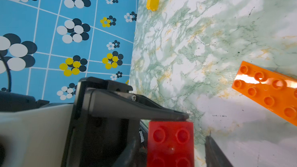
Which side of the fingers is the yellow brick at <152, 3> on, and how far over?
6.1 cm to the left
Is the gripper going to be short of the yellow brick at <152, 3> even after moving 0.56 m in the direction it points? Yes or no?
no
